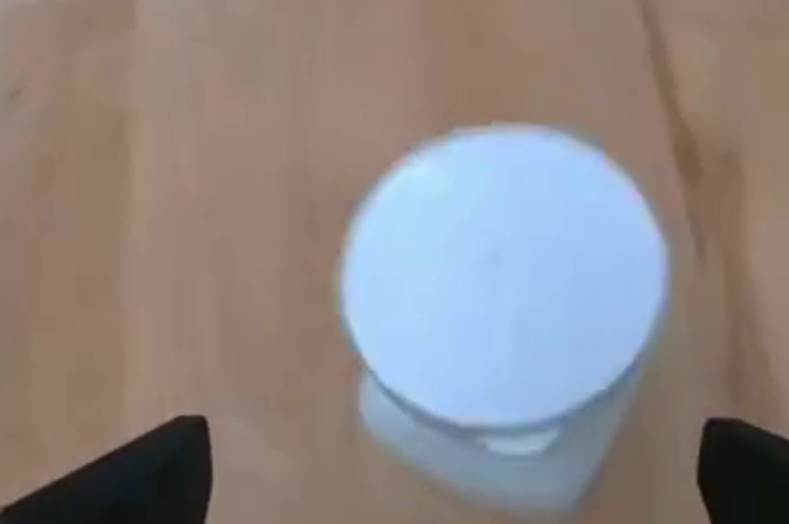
State the gripper-frame displacement from the fingertips to the round cap at [506, 244]. Give it in m.
Move 0.005 m to the right, 0.033 m up and 0.004 m back.
